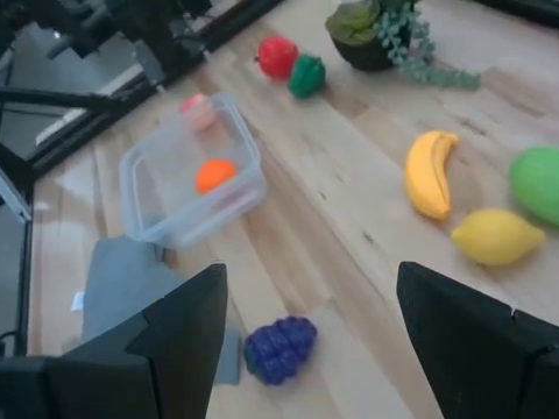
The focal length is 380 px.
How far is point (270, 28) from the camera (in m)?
0.666
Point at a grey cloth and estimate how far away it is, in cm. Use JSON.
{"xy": [132, 278], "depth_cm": 42.1}
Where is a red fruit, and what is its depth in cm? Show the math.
Location: (277, 50)
Edge pixels: (268, 75), (283, 38)
Size in pixels = √((283 - 268)² + (75 - 38)²) = 40 px
Real size ≈ 5.4 cm
Depth = focal length · real size / size in pixels = 380 · 5.4 / 40 = 51.3 cm
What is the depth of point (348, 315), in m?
0.328
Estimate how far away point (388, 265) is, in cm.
33.8
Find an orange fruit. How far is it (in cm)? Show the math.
Location: (218, 170)
Edge pixels: (196, 185), (230, 162)
Size in pixels = √((230 - 196)² + (185 - 162)²) = 41 px
Real size ≈ 4.9 cm
Depth = focal length · real size / size in pixels = 380 · 4.9 / 41 = 45.4 cm
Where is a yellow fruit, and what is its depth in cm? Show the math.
Location: (494, 236)
Edge pixels: (481, 262), (512, 213)
Size in pixels = √((512 - 481)² + (262 - 213)²) = 58 px
Real size ≈ 4.2 cm
Depth = focal length · real size / size in pixels = 380 · 4.2 / 58 = 27.5 cm
